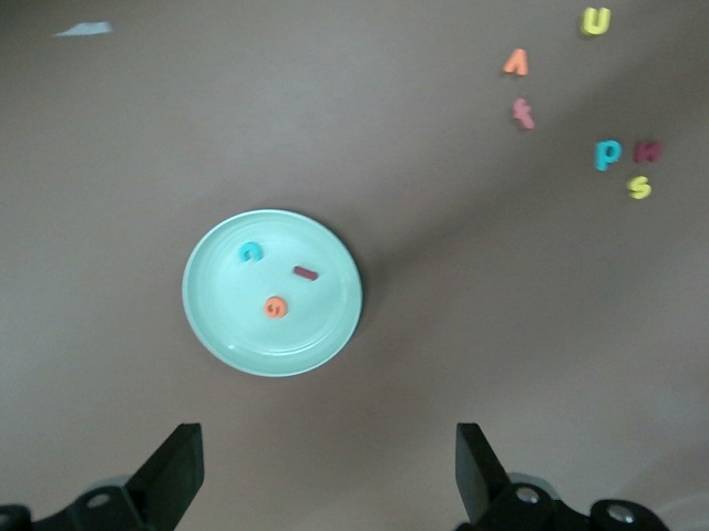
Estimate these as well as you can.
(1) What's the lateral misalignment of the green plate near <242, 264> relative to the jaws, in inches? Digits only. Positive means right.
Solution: -4.8
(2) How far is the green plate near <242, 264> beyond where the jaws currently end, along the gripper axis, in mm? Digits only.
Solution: 329
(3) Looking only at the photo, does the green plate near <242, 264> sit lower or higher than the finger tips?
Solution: higher
